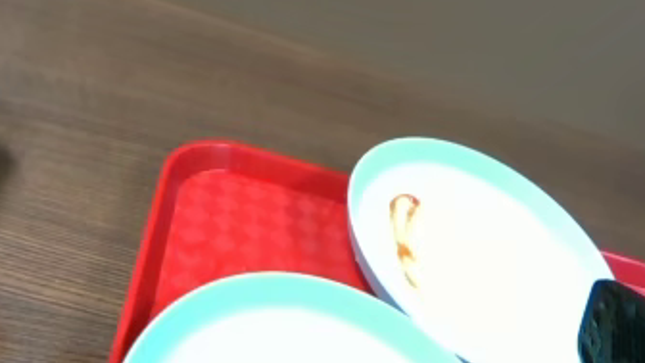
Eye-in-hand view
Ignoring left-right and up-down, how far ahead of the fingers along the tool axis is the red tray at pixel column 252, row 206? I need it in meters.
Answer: 0.246 metres
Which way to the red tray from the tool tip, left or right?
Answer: Left
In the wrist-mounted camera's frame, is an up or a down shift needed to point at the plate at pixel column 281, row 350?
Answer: Down
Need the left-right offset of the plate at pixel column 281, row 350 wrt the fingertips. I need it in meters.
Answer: 0.005 metres right
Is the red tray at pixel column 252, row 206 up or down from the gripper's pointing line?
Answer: Down
